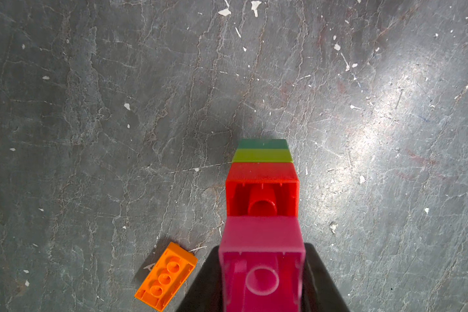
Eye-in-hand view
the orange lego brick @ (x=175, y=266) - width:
0.032 meters
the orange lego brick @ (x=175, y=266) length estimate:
0.067 meters
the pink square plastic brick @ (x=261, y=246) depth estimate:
0.076 meters
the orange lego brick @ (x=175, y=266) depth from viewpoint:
0.214 meters
